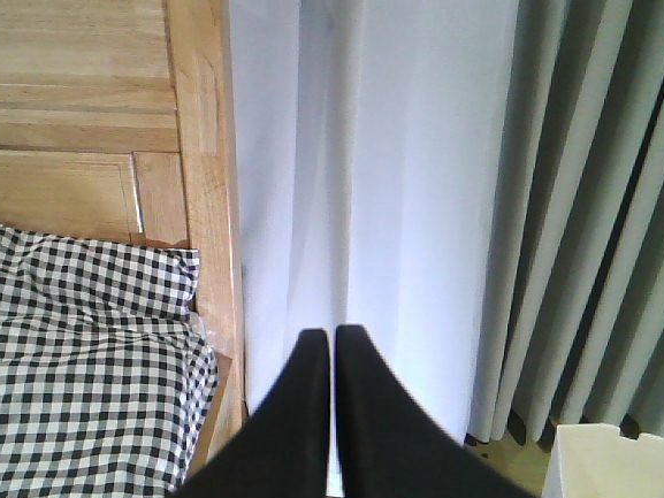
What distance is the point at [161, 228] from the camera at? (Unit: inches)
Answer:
approximately 32.1 in
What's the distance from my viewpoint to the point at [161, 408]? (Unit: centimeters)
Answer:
approximately 65.1 cm
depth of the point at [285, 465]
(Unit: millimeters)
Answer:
approximately 71 mm
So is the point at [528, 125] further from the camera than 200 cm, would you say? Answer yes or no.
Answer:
no
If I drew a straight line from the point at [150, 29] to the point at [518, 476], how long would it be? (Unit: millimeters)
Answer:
approximately 1119 mm
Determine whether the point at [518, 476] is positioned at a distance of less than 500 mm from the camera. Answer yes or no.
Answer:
no
